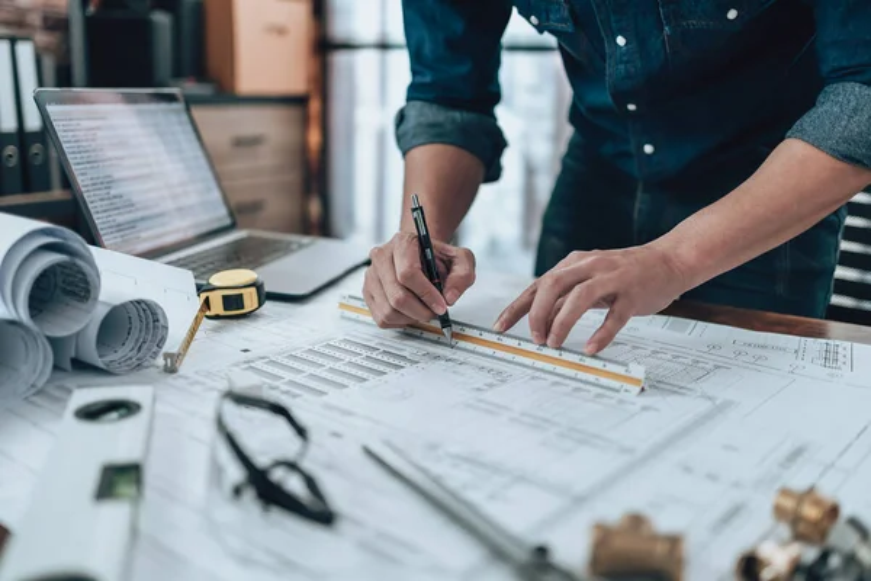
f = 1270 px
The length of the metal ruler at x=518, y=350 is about 29 centimeters.
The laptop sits 157 centimeters from the camera.
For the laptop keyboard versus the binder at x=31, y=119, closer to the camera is the laptop keyboard.
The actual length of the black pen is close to 15 centimeters.
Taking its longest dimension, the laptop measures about 41 centimeters.
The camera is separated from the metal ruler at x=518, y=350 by 120 centimeters.
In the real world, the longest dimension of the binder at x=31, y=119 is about 25 centimeters.
